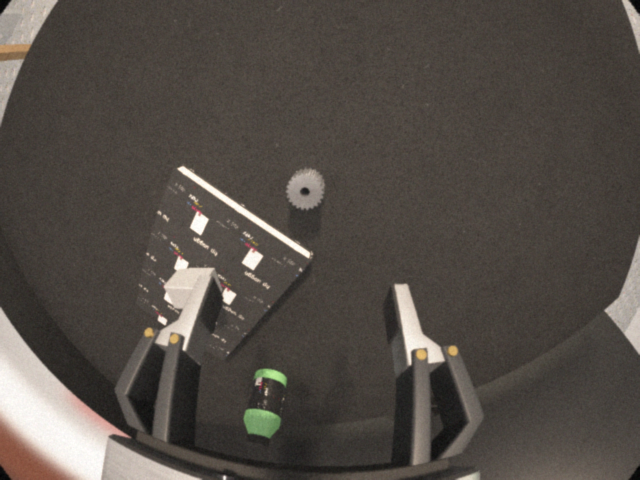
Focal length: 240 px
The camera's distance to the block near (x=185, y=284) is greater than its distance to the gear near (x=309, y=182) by 26 mm.
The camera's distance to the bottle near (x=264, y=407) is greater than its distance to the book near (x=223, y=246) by 54 mm.
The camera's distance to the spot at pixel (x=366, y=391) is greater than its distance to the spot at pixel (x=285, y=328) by 67 mm.
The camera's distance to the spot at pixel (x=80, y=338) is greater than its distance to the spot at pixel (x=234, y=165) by 201 mm.
